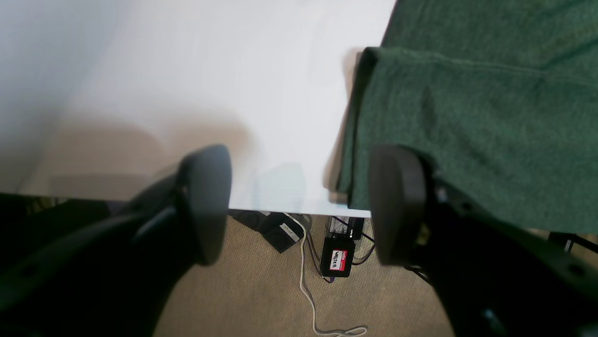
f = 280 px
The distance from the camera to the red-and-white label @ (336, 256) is 36.9in.
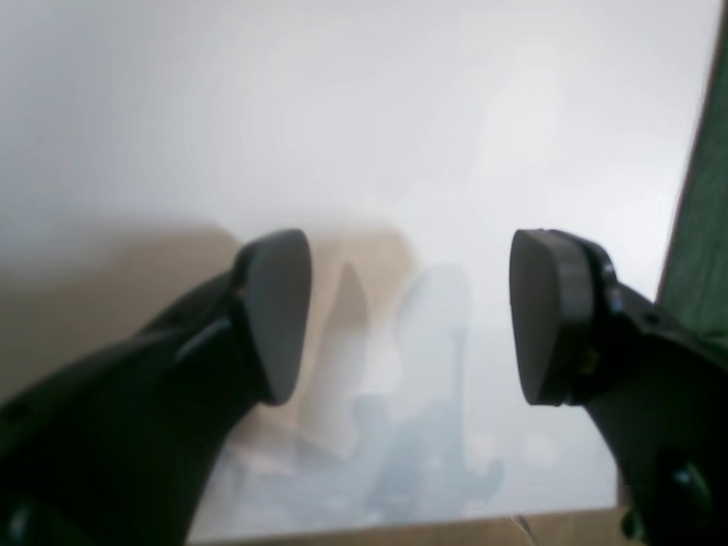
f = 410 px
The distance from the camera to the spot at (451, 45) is 5.4in.
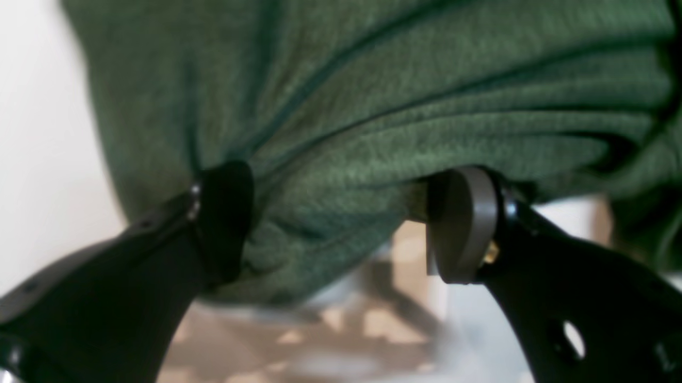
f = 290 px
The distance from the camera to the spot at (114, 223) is 5.0in.
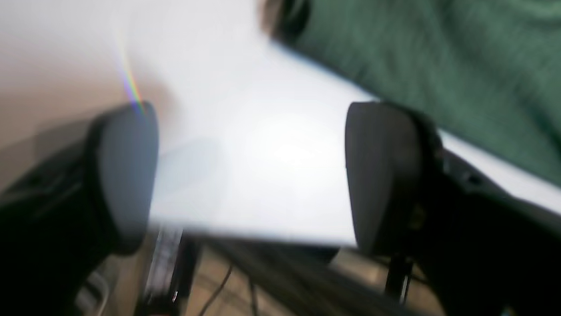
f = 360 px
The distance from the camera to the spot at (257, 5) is 6.0in.
